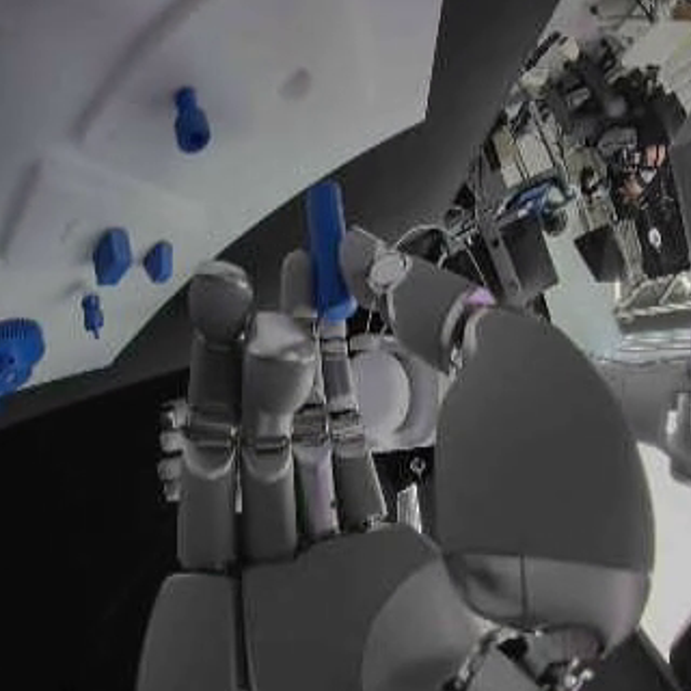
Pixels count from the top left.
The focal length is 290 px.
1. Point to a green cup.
I can't tell, because I don't see any green cup.
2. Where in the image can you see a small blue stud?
column 188, row 117
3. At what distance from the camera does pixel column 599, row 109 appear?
I'd say 126.6 cm.
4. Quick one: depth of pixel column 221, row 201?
It's 17.8 cm away.
